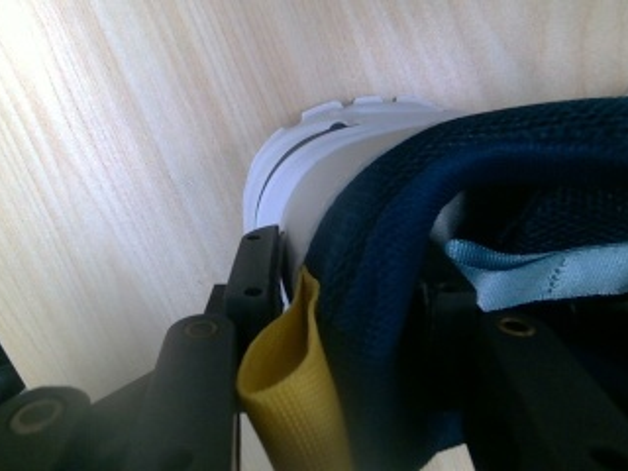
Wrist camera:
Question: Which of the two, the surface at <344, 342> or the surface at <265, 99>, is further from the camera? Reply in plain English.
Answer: Between the surface at <344, 342> and the surface at <265, 99>, the object deeper in the scene is the surface at <265, 99>.

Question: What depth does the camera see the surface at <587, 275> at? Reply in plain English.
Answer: The distance from the camera to the surface at <587, 275> comes out to 9.7 centimetres.

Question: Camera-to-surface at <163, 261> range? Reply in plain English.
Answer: The estimated depth of the surface at <163, 261> from the camera is 17.0 centimetres.

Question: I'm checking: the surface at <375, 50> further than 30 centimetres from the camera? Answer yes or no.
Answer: no

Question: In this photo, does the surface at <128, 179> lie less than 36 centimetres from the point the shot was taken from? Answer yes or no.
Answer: yes

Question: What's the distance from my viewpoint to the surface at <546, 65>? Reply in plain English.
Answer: The distance from the camera to the surface at <546, 65> is 14.2 centimetres.

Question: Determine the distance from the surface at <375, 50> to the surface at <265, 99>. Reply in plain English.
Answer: The segment joining the surface at <375, 50> and the surface at <265, 99> has a length of 4.1 centimetres.

